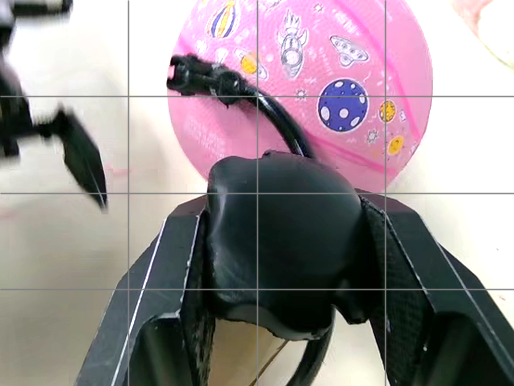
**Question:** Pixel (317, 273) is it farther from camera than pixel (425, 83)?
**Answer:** no

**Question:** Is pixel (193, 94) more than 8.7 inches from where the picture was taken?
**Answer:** no

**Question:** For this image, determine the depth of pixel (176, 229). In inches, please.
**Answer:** 2.8 inches

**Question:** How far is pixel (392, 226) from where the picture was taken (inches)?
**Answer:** 2.8 inches

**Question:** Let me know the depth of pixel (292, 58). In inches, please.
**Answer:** 7.0 inches

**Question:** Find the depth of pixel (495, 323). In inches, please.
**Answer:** 2.3 inches

